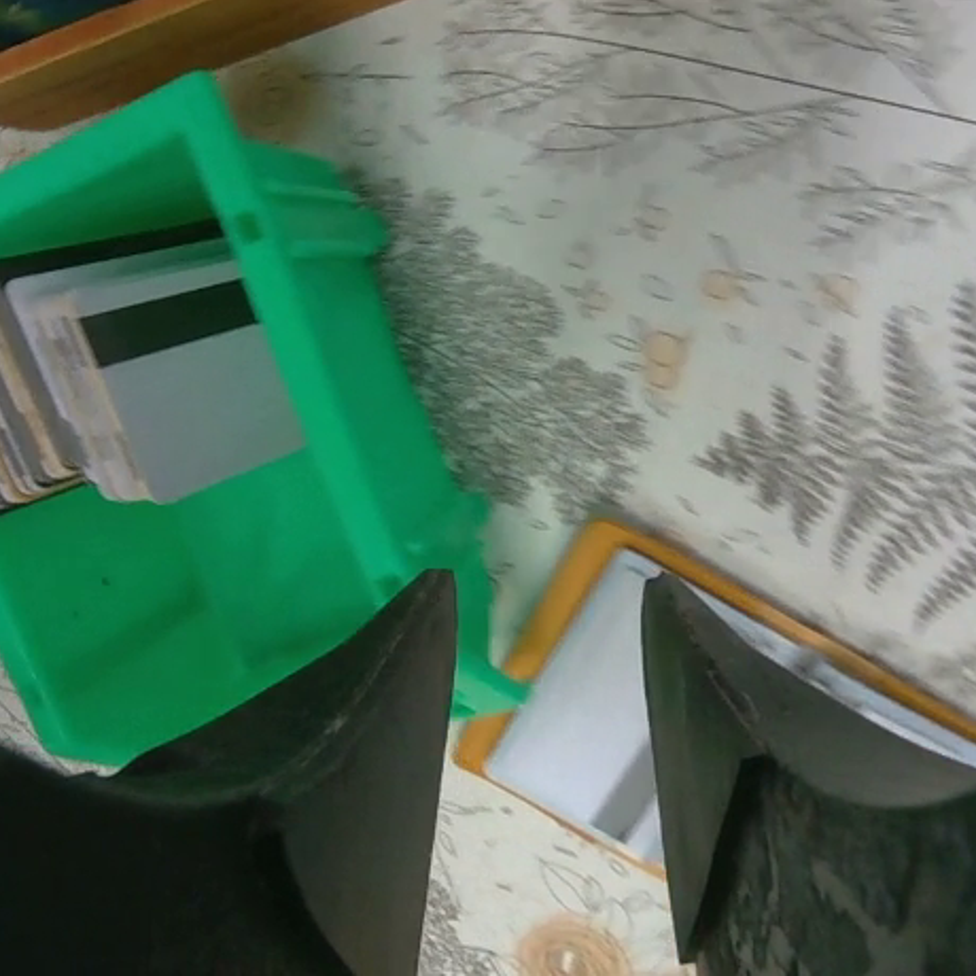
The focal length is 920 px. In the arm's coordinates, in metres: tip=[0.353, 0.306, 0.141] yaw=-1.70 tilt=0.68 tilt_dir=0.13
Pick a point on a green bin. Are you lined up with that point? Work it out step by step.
Green bin: pixel (158, 605)
Spot straight below the gripper: (641, 444)
Offset right in the image ≈ -0.158 m
Offset up in the image ≈ -0.057 m
Image right, in the arm's axes = (cos(yaw), sin(yaw)) = (cos(-1.70), sin(-1.70)) = (-0.129, -0.992)
Image up, in the arm's axes = (-sin(yaw), cos(yaw)) = (0.992, -0.129)
Move = offset right × image right + offset up × image up = -0.158 × (-0.129, -0.992) + (-0.057) × (0.992, -0.129) = (-0.036, 0.164) m
Target = tip + move = (0.353, 0.306) + (-0.036, 0.164) = (0.317, 0.470) m
Distance to move = √((-0.036)² + 0.164²) = 0.168 m
Lined up (within 0.02 m)? 0.168 ≥ 0.02, so no
